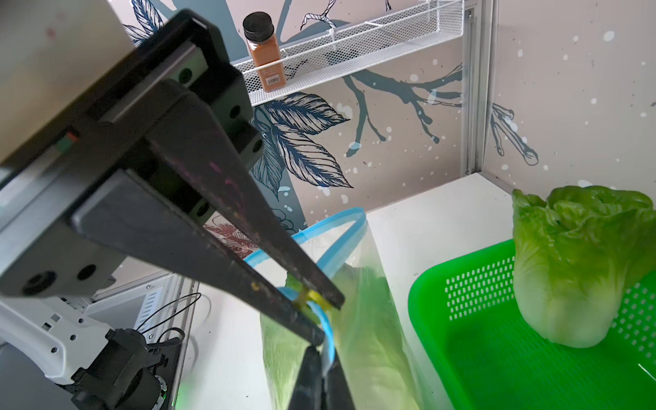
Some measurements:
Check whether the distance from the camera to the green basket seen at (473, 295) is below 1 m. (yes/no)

yes

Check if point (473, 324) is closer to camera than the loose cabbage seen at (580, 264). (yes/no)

no

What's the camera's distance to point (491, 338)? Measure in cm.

It's roughly 39.8 cm from the lens.

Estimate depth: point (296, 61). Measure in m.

That's 0.503 m.

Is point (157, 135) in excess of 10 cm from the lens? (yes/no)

no

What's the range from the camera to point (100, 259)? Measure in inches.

It's about 3.9 in away.

